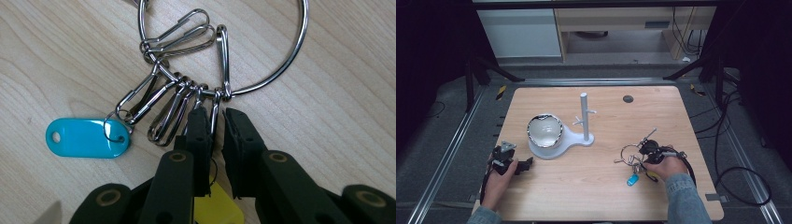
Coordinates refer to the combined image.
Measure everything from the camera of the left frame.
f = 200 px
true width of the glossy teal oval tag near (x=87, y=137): 2.1cm.
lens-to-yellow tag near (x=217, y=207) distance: 11.0cm.
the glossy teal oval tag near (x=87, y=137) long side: 4.6cm.
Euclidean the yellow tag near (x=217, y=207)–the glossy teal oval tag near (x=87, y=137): 7.9cm.
